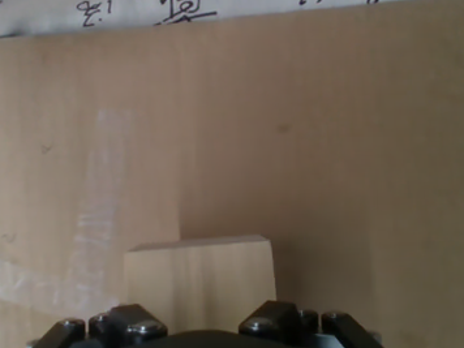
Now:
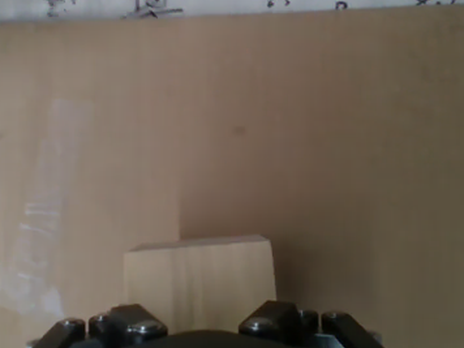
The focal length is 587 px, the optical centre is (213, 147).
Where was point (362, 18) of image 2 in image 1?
[393, 11]
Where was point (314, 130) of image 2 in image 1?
[357, 124]
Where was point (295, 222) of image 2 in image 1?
[344, 214]
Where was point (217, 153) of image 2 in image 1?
[263, 152]
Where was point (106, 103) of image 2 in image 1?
[150, 110]
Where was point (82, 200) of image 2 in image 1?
[134, 207]
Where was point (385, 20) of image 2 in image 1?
[417, 11]
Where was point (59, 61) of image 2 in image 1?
[100, 71]
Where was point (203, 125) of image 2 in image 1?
[248, 126]
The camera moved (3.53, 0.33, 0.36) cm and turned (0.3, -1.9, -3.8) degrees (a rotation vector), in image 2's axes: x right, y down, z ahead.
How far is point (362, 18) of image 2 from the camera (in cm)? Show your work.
Same point in image 1: (393, 11)
Lens distortion: small
With the camera's turn undone = (393, 11) rotated by (-0.3, 1.9, 3.8) degrees = (423, 26)
Parallax in x = 423 - 362 = 61 px
Pixels from centre = 423 - 213 = 210 px
Depth = (focal length × move right - pixels from centre × move ahead) / parallax = (587 × 3.53 - 210 × 0.36) / 61 = (2072.11 - 75.6) / 61 = 1996.51 / 61 = 32.7 cm
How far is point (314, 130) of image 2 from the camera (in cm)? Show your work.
Same point in image 1: (357, 124)
Lens distortion: small
With the camera's turn undone = (357, 124) rotated by (-0.3, 1.9, 3.8) degrees = (379, 137)
Parallax in x = 379 - 314 = 65 px
Pixels from centre = 379 - 213 = 166 px
Depth = (focal length × move right - pixels from centre × move ahead) / parallax = (587 × 3.53 - 166 × 0.36) / 65 = (2072.11 - 59.76) / 65 = 2012.35 / 65 = 31.0 cm
